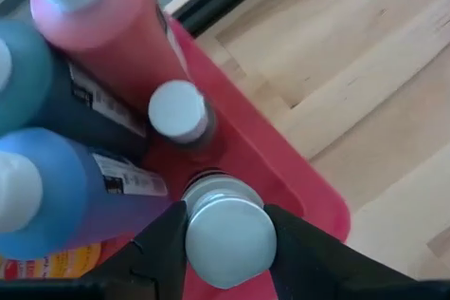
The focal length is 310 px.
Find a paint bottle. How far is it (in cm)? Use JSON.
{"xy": [10, 86], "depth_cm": 11.6}
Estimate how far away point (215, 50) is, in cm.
25.3
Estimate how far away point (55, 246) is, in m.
0.115
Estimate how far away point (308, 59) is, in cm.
24.0
